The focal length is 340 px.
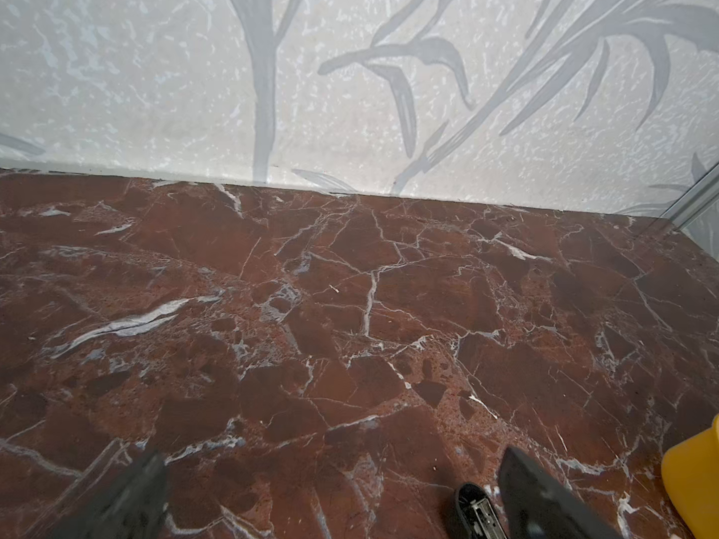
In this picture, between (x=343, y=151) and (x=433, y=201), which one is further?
(x=433, y=201)

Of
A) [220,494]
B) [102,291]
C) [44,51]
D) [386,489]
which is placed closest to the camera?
[220,494]

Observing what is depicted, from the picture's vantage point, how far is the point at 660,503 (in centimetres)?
29.8

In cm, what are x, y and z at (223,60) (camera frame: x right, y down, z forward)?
(-14.7, -20.8, 35.2)

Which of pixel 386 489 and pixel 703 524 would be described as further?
pixel 703 524

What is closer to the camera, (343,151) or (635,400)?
(635,400)

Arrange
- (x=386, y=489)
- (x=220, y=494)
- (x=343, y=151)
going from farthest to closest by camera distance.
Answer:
1. (x=343, y=151)
2. (x=386, y=489)
3. (x=220, y=494)

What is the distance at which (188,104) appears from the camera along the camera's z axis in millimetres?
370

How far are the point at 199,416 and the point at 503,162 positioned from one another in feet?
1.726

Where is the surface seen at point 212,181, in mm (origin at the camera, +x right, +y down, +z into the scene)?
(-185, -102, 408)

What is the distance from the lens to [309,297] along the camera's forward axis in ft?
1.082

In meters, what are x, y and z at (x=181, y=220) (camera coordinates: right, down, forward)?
(-0.191, -0.048, 0.346)

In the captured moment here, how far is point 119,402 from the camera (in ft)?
0.726

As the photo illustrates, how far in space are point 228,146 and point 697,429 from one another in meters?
0.585

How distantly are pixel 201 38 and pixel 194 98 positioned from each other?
2.25 inches

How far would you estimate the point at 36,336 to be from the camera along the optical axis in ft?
0.759

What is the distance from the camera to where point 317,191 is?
17.52 inches

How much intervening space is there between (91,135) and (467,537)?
50.1 cm

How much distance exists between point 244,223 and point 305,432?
22.2cm

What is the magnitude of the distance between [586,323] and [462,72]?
32.2 centimetres

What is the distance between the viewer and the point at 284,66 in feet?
1.225

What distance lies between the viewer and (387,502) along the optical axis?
0.767ft

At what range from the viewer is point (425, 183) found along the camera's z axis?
52.9cm
